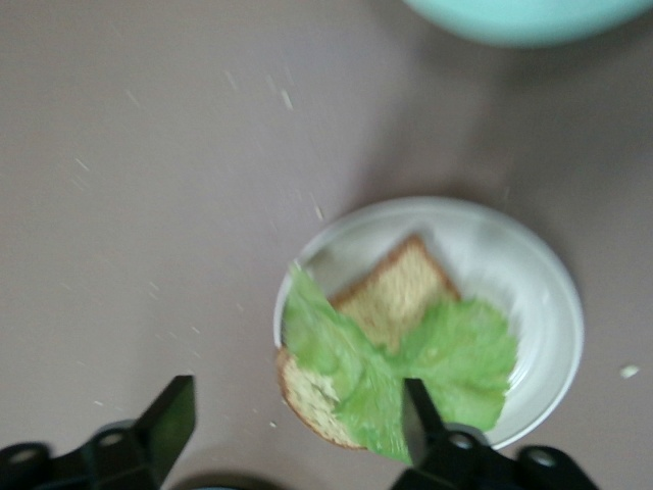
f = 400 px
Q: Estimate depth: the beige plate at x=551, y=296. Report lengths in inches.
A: 9.8 in
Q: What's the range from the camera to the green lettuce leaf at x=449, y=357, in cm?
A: 26.2 cm
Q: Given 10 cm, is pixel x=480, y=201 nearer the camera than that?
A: no
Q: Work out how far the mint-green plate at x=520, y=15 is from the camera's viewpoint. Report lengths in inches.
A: 7.9 in
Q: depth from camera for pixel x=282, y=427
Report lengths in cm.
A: 34.9 cm
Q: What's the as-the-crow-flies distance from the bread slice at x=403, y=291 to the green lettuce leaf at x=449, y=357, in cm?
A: 5.5 cm
